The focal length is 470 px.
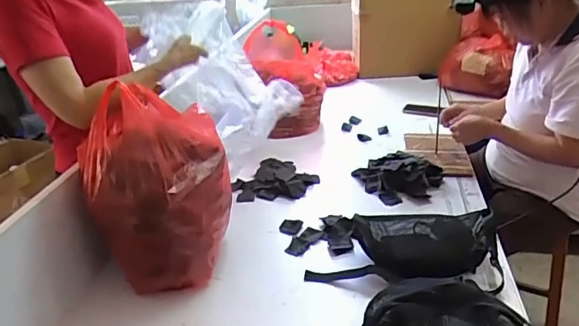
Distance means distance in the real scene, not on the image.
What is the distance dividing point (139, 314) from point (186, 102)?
59.8 cm

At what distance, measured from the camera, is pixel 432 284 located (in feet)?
3.03

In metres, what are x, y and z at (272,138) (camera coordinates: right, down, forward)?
(-0.061, -0.086, 1.634)

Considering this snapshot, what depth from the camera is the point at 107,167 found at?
86.1 cm

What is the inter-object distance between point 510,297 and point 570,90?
511mm

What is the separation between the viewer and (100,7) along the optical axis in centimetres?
105.7

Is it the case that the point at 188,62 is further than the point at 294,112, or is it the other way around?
the point at 294,112

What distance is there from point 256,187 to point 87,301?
57.7cm

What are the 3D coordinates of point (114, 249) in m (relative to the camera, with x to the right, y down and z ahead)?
(-0.340, 0.168, 0.914)

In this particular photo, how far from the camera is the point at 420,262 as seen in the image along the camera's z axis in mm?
987

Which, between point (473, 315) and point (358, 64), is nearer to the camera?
point (473, 315)

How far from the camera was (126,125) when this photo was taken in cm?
96.5

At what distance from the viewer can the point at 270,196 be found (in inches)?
51.59

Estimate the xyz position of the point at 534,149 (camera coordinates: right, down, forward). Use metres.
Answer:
(0.628, -0.034, 1.205)

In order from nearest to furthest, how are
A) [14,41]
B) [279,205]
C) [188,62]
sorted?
[14,41] → [188,62] → [279,205]

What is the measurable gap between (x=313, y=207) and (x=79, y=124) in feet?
2.05

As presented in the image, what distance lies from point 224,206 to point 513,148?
0.78 m

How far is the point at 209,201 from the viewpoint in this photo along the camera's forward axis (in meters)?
0.99

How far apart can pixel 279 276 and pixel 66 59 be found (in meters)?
0.62

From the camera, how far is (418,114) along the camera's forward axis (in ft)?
5.75

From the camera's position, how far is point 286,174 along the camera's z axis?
4.433 feet

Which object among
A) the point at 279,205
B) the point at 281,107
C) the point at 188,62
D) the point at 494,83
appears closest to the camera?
the point at 188,62

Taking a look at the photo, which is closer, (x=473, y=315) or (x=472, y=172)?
(x=473, y=315)
